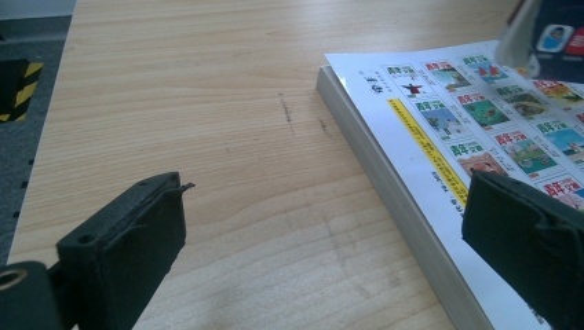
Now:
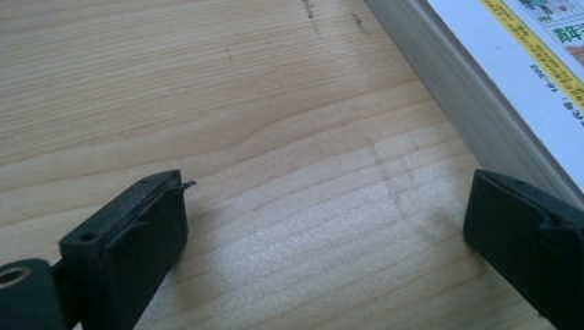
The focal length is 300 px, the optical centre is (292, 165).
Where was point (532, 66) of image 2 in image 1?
[433, 173]
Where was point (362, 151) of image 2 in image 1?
[320, 226]
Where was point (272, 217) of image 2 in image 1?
[251, 274]
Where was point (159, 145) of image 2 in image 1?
hidden
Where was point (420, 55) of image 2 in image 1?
[364, 156]
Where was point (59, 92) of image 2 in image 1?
[95, 170]
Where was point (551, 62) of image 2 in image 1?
[446, 170]
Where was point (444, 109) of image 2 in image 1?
[380, 196]
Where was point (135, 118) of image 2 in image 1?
hidden
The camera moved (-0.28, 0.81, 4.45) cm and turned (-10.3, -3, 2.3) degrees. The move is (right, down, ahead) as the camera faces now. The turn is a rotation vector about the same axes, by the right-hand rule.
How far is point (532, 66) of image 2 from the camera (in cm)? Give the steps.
In image 1: (433, 173)
Lens distortion: small
Without the rotation = (433, 173) rotated by (10.3, 3, -2.3) degrees = (454, 112)
Shift in x = 454 - 532 = -78 px
Pixels from centre = 454 - 292 = 162 px
Depth = (focal length * move right - pixels from centre * move ahead) / shift = (300 * (-0.28) - 162 * 4.45) / (-78) = (-84 - 720.9) / (-78) = -804.9 / (-78) = 10.3 cm
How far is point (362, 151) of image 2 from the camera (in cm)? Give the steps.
In image 1: (320, 226)
Lens distortion: small
Without the rotation = (320, 226) rotated by (10.3, 3, -2.3) degrees = (337, 170)
Shift in x = 337 - 362 = -25 px
Pixels from centre = 337 - 292 = 45 px
Depth = (focal length * move right - pixels from centre * move ahead) / shift = (300 * (-0.28) - 45 * 4.45) / (-25) = (-84 - 200.25) / (-25) = -284.25 / (-25) = 11.4 cm
